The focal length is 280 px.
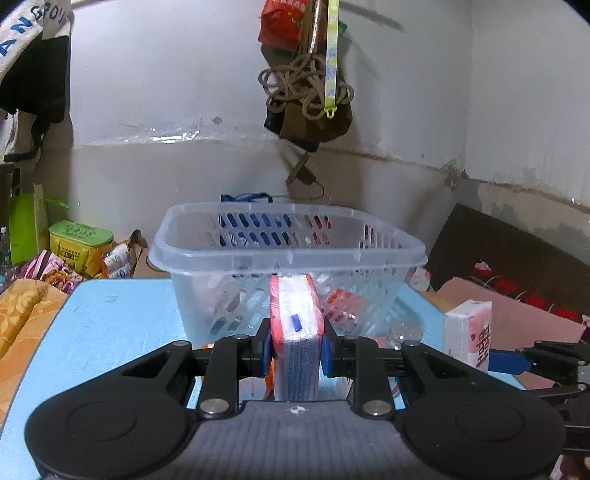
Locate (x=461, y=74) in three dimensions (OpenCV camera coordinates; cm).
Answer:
(83.1, -92.7, 92.7)

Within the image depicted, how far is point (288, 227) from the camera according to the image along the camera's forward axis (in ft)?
1.267

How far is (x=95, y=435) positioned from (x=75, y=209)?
1.166 m

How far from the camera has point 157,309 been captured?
0.319m

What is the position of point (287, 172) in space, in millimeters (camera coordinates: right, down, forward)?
(-22, -332, 991)

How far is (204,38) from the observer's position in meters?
0.709

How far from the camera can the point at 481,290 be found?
76.5 centimetres

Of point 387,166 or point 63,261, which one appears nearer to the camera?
point 63,261

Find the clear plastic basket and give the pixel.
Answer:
(288, 251)

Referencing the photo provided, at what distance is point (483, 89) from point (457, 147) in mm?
363

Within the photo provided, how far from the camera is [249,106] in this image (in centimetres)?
86.2

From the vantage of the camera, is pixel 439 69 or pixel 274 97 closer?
pixel 274 97

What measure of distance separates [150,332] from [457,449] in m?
0.313

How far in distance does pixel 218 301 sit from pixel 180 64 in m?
0.964

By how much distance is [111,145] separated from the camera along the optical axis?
2.567 feet

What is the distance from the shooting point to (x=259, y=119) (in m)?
0.889

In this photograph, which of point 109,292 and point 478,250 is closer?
point 109,292

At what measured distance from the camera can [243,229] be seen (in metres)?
0.365
